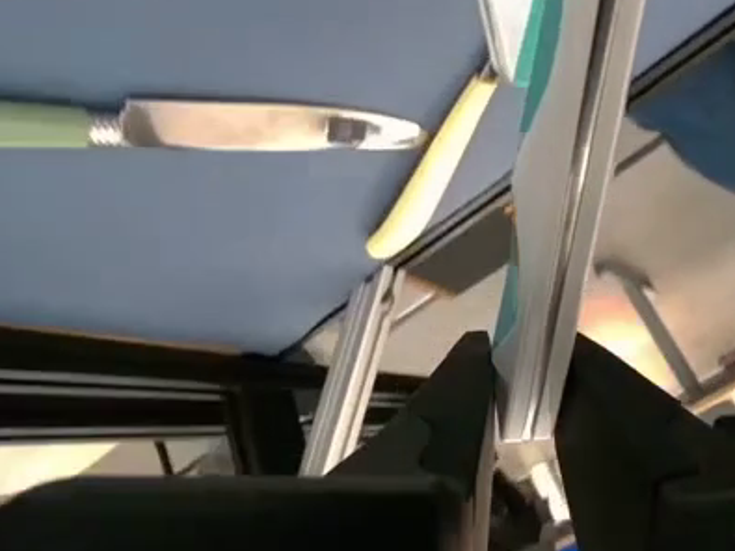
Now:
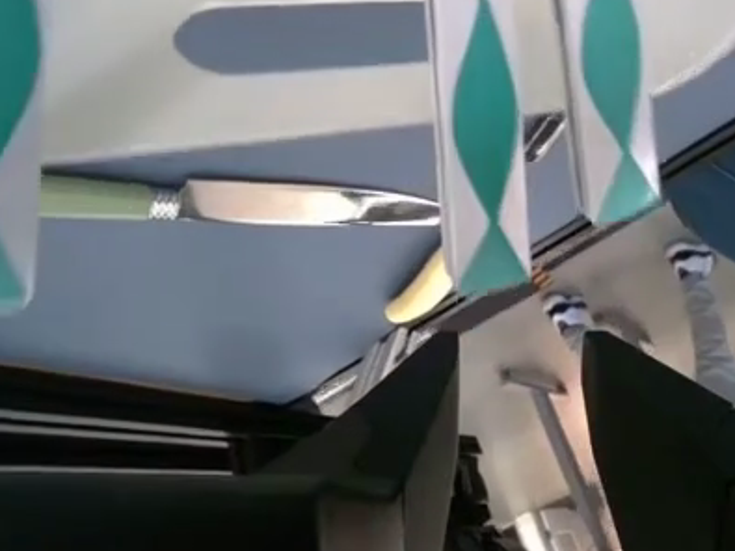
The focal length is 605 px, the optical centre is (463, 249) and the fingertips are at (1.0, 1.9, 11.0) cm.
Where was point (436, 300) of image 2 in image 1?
[416, 232]
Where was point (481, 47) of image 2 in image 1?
out of view
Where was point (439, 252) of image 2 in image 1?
[413, 181]
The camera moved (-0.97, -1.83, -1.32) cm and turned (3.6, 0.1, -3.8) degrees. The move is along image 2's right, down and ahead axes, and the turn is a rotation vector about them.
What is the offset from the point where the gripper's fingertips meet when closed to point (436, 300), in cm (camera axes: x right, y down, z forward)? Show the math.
Same point in image 1: (416, 232)
Lens distortion: small
Without the rotation = (416, 232) rotated by (-3.6, -0.1, 3.8) degrees = (415, 267)
Parallax in y = 267 − 300 = -33 px
Pixels from centre = 267 − 249 = 18 px
Depth = (focal length × move down − pixels from centre × move ahead) / parallax = (605 × (-1.83) − 18 × (-1.32)) / (-33) = (-1107.15 − (-23.76)) / (-33) = -1083.39 / (-33) = 32.8 cm
Right of the camera = (x − centre x) × depth / focal length = (436 − 463) × 32.8 / 605 = -1.5 cm
Down from the camera = (y − centre y) × depth / focal length = (300 − 249) × 32.8 / 605 = 2.8 cm
From the fingertips = (right, down, depth) − fingertips = (-1.5, 2.8, 32.8) − (1.0, 1.9, 11.0) = (-2.5, 0.9, 21.8) cm
Would the fingertips close on that exact spot? no
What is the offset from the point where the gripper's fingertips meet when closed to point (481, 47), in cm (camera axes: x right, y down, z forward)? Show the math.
Same point in image 1: out of view, so can't triangulate
Estimated depth ≈ 9.6 cm
Right of the camera = (x − centre x) × depth / focal length = (481 − 463) × 9.6 / 605 = 0.3 cm
Down from the camera = (y − centre y) × depth / focal length = (47 − 249) × 9.6 / 605 = -3.2 cm
From the fingertips = (right, down, depth) − fingertips = (0.3, -3.2, 9.6) − (1.0, 1.9, 11.0) = (-0.7, -5.1, -1.4) cm
Would the fingertips close on that exact spot? no
